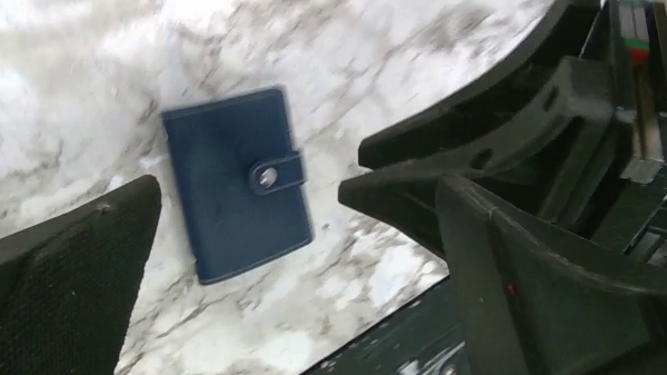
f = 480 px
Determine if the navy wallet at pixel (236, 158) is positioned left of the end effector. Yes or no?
Yes.
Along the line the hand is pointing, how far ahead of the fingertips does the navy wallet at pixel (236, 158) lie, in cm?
8.4 cm.
